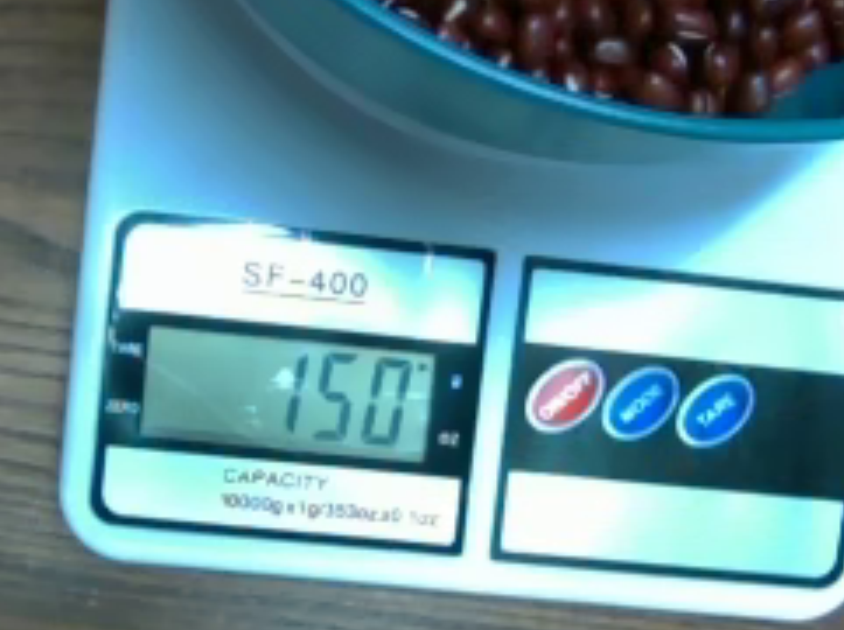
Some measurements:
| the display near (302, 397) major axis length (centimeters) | 5.1 |
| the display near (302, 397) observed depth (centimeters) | 20.7 |
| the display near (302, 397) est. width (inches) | 0.8 |
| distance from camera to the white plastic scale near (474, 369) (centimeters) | 20.7 |
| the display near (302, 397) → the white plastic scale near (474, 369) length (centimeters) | 3.2 |
